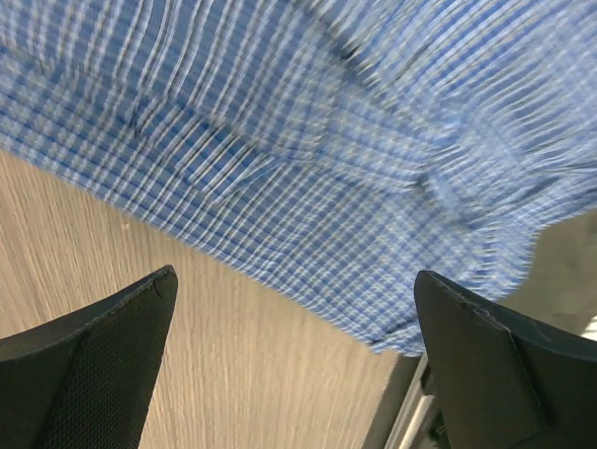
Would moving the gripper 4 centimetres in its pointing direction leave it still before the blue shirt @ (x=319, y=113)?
Yes.
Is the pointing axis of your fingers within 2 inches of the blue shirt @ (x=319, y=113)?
Yes.
